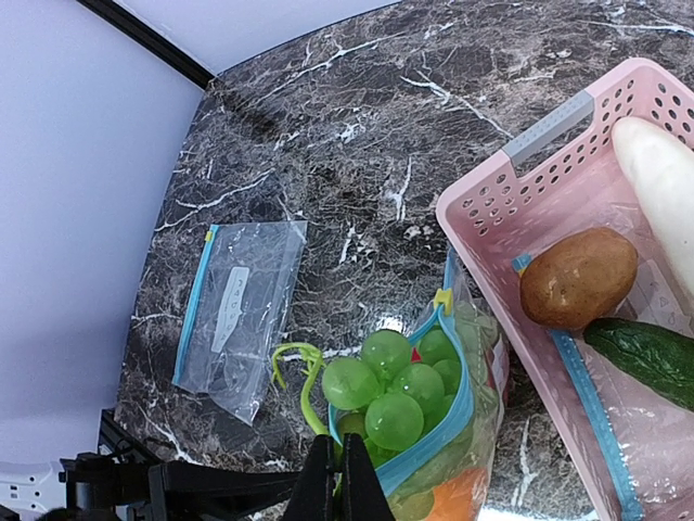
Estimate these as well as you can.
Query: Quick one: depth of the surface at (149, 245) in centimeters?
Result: 66.1 cm
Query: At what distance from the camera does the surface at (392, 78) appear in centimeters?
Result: 41.3 cm
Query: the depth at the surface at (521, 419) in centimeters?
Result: 23.8 cm
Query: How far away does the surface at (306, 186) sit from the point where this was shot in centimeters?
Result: 43.2 cm
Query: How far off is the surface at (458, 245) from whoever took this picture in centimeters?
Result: 22.3 cm
